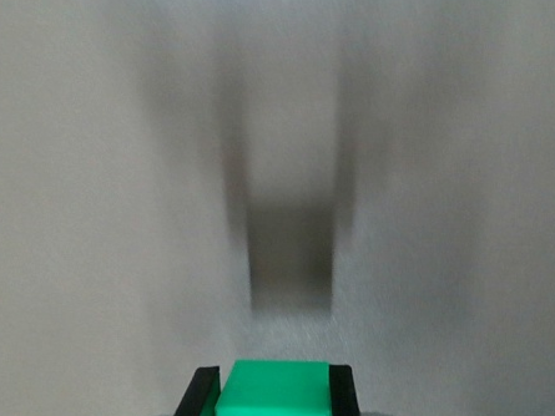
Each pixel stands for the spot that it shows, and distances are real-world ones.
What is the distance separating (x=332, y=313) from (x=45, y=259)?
12.6cm

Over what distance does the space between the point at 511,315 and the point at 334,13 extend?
0.148m

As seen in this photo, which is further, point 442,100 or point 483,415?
point 483,415

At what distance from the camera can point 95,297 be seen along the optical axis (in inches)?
8.51

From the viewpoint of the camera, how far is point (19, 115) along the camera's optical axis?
7.49 inches

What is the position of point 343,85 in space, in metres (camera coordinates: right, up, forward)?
(0.025, 0.046, 0.179)

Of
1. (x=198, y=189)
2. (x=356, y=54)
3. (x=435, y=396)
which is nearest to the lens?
(x=356, y=54)

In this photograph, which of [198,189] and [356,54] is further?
[198,189]

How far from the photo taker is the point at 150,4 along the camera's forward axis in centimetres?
17.4

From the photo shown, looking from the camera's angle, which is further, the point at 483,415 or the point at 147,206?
the point at 483,415

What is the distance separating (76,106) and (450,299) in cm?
17.2

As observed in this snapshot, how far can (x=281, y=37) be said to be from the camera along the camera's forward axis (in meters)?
0.174

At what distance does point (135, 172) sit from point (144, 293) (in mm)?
55

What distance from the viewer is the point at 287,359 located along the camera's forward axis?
0.221 metres

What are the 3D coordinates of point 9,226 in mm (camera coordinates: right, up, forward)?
(-112, -8, 206)

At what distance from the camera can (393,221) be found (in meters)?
0.195

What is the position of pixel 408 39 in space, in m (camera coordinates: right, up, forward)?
(0.047, 0.061, 0.171)

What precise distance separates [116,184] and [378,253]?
0.363ft

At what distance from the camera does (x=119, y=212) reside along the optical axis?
202mm

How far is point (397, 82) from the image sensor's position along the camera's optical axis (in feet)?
0.580

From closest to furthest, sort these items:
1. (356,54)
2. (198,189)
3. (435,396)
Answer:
(356,54), (198,189), (435,396)

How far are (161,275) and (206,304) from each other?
2.3 cm

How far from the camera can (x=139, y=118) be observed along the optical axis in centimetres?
18.8
